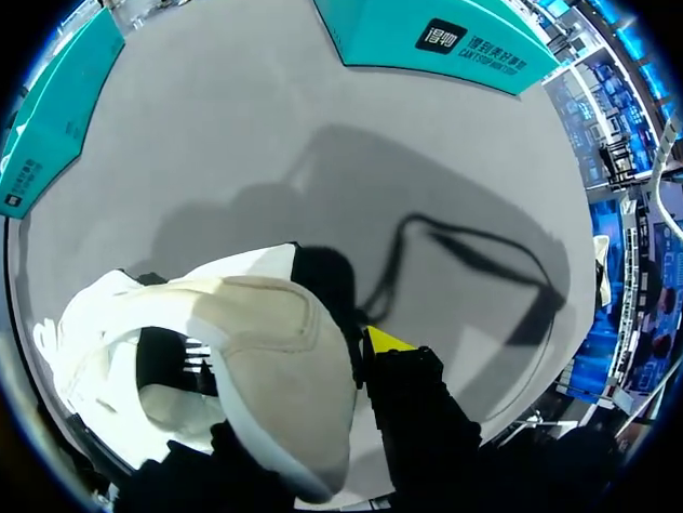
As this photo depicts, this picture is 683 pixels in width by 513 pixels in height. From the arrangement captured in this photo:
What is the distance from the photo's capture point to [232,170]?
187mm

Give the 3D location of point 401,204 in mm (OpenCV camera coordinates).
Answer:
(58, -51, 214)

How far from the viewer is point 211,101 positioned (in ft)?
0.591

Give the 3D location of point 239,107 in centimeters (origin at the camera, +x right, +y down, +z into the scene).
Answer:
(-10.9, -15.5, 18.7)

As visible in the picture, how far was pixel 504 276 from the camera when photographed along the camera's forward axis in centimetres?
23.8

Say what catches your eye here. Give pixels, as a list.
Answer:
- cream-and-grey lace-up shoe (244, 366)

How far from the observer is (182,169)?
17.6cm

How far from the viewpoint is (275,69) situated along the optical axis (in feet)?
0.634

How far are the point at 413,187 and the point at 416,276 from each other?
0.293 ft

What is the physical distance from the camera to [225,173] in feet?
0.607

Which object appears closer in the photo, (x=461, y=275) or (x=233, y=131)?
(x=233, y=131)

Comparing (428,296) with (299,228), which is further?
(428,296)

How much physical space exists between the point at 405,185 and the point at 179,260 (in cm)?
23.2

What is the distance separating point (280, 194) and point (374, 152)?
4.00 inches

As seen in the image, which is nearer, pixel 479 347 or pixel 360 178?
pixel 360 178

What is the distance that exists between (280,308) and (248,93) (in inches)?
9.27

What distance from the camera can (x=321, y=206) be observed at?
20.1 cm

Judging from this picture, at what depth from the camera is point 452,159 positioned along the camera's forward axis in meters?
0.228
